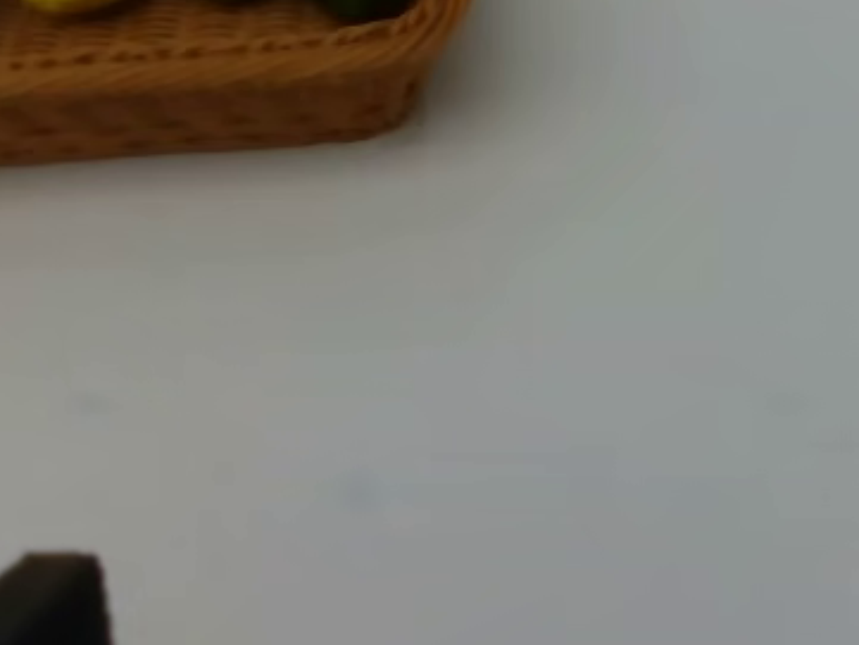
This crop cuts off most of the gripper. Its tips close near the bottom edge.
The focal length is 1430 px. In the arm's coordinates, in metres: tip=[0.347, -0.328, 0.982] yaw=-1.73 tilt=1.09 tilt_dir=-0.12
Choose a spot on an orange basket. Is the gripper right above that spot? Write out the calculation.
Orange basket: at (141, 86)
Where the gripper would land: below the image
Gap right in the image ≈ -0.162 m
Gap up in the image ≈ 0.304 m
Image right, in the arm's axes = (cos(yaw), sin(yaw)) = (cos(-1.73), sin(-1.73)) = (-0.159, -0.987)
Image up, in the arm's axes = (-sin(yaw), cos(yaw)) = (0.987, -0.159)
Move = gap right · image right + gap up · image up = -0.162 · (-0.159, -0.987) + 0.304 · (0.987, -0.159) = (0.326, 0.112) m
Goal = tip + move = (0.347, -0.328) + (0.326, 0.112) = (0.673, -0.216) m
Distance to move = √(0.326² + 0.112²) = 0.345 m
Lined up (within 0.02 m)? 0.345 ≥ 0.02, so no
